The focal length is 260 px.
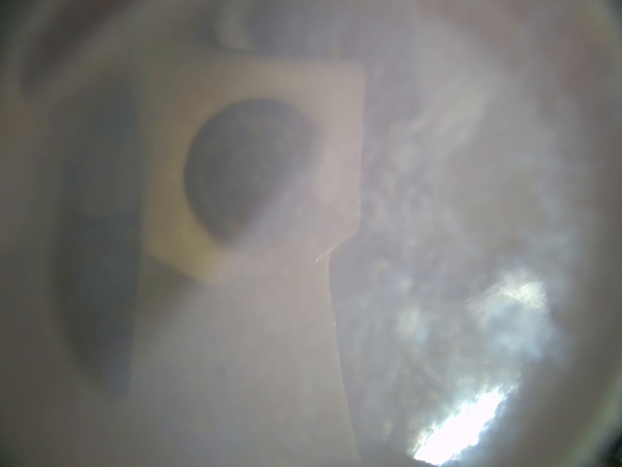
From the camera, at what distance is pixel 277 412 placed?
0.118 metres

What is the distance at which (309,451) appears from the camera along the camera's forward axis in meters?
0.070

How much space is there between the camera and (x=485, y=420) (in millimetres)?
135

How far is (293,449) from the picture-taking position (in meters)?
0.062

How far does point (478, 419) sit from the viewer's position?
13.4 centimetres

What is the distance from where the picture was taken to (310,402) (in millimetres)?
78
